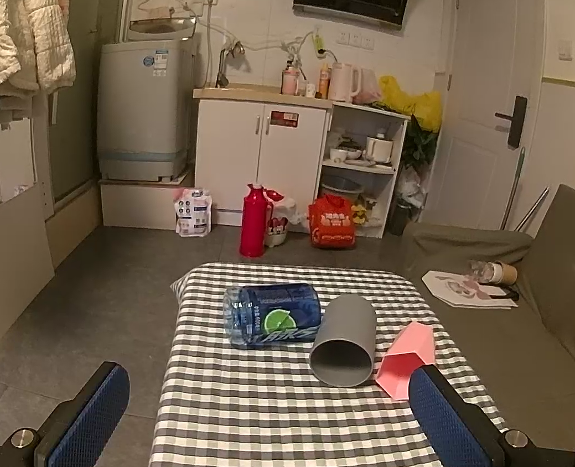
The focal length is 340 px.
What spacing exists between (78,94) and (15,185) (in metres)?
0.68

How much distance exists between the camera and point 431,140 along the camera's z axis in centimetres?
203.1

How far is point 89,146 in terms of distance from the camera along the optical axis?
1.63 m

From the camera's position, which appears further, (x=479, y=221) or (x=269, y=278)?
(x=479, y=221)

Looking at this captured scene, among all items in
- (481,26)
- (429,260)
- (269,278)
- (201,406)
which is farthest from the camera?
(481,26)

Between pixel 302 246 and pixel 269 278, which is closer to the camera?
pixel 269 278

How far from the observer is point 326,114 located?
1799 millimetres

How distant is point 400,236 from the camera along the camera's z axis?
2.24 metres

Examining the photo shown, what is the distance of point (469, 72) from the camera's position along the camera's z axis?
1.70m

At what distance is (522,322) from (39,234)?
1.84 m

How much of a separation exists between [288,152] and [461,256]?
1.11 meters

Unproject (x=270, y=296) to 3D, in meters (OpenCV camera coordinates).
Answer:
(-0.019, 0.074, 0.392)

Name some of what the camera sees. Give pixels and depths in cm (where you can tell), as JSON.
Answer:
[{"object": "blue bottle", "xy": [273, 314], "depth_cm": 38.4}, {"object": "grey round cup", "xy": [345, 342]}, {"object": "pink angular cup", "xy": [408, 358], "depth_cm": 33.9}]

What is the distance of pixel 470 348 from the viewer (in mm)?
745

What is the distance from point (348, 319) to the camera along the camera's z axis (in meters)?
0.37

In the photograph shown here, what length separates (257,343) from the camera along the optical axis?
0.40 meters

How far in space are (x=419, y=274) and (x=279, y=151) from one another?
1088 millimetres

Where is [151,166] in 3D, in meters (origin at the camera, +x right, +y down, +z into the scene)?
(-0.731, -0.378, 1.726)
